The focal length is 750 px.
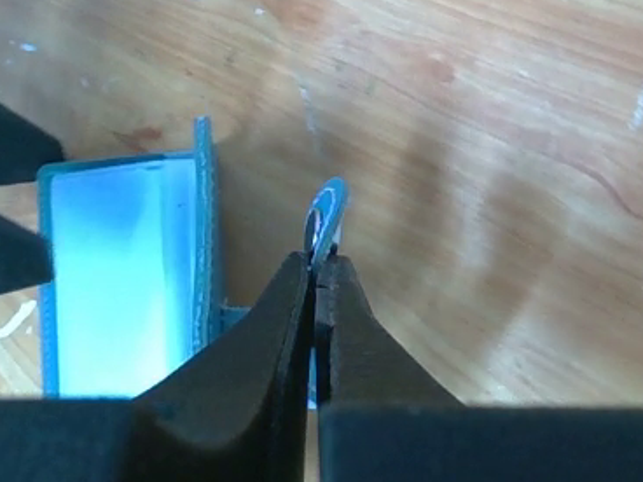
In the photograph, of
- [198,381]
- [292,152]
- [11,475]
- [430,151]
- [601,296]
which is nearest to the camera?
[11,475]

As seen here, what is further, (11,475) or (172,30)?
(172,30)

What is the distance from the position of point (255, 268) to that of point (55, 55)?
0.123 m

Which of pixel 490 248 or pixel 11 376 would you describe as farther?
pixel 11 376

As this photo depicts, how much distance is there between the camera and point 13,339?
0.303 metres

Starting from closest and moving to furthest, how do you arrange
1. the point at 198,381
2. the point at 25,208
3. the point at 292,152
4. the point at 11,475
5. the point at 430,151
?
1. the point at 11,475
2. the point at 198,381
3. the point at 430,151
4. the point at 292,152
5. the point at 25,208

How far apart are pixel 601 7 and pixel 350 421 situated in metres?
0.158

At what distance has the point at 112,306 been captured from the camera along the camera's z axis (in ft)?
0.814

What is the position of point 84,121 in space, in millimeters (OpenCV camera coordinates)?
(-85, -44, 272)

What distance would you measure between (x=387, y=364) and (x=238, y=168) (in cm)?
14.9

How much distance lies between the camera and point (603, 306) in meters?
0.170

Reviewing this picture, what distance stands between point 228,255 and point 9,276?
6.4cm

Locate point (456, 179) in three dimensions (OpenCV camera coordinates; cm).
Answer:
(3.5, -1.6, 18.9)

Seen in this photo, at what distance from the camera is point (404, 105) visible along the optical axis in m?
0.197

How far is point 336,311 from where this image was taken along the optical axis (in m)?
0.110

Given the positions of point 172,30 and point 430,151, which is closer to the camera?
point 430,151

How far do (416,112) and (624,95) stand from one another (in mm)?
53

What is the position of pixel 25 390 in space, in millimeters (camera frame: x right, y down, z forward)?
(-114, 57, 299)

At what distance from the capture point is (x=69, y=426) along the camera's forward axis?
0.112 feet

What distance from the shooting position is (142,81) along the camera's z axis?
254mm

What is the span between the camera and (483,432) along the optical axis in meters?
0.033

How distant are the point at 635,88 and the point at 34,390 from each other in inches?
9.49

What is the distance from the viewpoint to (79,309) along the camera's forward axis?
0.255 meters
